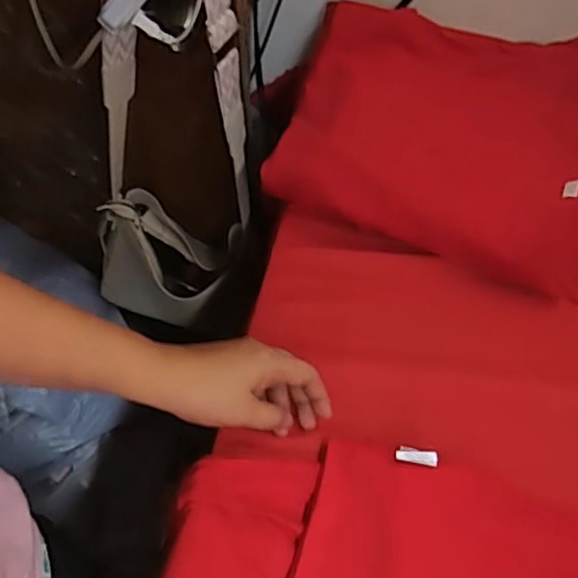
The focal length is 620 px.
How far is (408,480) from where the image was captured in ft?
1.634

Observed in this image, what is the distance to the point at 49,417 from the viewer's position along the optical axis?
35.18 inches

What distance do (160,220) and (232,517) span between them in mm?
505

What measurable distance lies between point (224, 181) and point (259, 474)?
51.1cm

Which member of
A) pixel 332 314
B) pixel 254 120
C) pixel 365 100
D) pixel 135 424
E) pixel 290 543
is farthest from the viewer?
pixel 135 424

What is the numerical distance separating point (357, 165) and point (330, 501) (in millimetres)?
352

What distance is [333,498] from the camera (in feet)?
1.616

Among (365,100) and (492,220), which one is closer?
(492,220)

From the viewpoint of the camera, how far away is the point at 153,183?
0.931 metres

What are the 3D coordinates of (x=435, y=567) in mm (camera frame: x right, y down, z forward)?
(115, 218, 468)

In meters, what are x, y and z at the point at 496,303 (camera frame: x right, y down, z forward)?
(0.207, 0.015, 0.616)

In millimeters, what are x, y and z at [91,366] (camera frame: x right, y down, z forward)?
(-139, 55, 431)

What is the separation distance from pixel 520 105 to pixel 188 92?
1.317 ft

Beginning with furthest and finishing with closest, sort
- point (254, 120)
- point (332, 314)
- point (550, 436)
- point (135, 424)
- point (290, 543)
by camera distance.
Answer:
point (135, 424) > point (254, 120) > point (332, 314) > point (550, 436) > point (290, 543)

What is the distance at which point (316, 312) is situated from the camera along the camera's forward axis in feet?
2.031

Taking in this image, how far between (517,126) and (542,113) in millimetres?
28

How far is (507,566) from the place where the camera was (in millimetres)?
474

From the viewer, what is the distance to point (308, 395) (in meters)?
0.526

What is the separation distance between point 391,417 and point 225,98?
0.380 metres

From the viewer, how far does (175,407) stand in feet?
1.501

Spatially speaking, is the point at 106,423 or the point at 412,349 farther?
the point at 106,423

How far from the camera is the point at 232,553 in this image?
1.557 feet

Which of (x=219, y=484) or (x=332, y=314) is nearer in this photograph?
(x=219, y=484)
